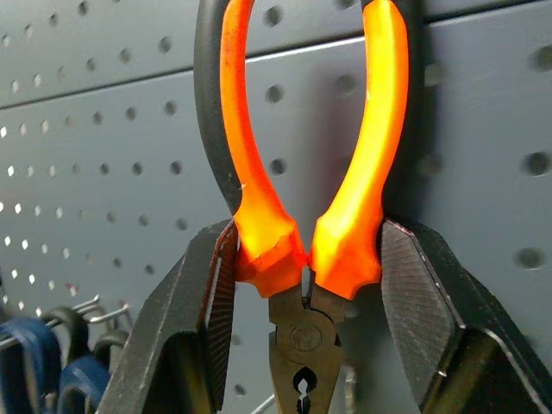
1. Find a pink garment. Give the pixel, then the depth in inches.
I can't spot any pink garment.
2. Estimate the distance between the camera and the pliers at (x=268, y=233). Give it in inches.
That's 3.2 inches.
3. Guess how far the surface at (x=494, y=79) is from the lens. Give it in inches.
It's 3.3 inches away.
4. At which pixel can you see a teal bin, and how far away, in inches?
This image doesn't seem to have a teal bin in it.
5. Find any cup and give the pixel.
This photo doesn't show any cup.
